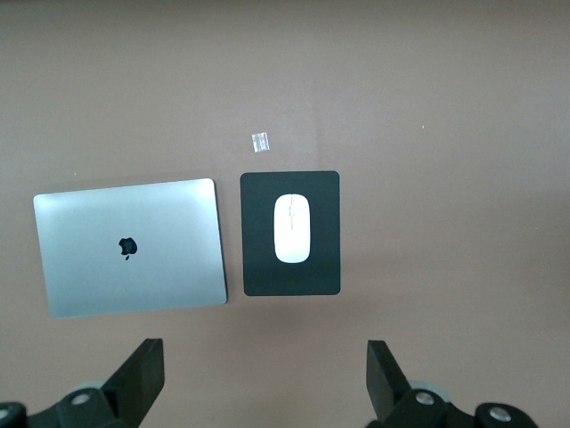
Estimate depth: the spot at pixel (413, 203). around 56.2 centimetres
Less than 20 centimetres from the camera: is that where the spot at pixel (425, 114) is? Write 1 for yes and 0 for no. 0
How far away does the spot at pixel (52, 218) sit from the point where this was shot? around 56.6 centimetres
From where this photo was taken, how far away is the spot at pixel (154, 303)? around 57.8 centimetres
How far is the spot at pixel (464, 346) from where the picture was taken? around 58.3 centimetres
Less than 100 centimetres between the lens and the spot at pixel (406, 221)? Write 1 for yes and 0 for no. 1
what depth is the spot at pixel (247, 183) at around 56.3 centimetres
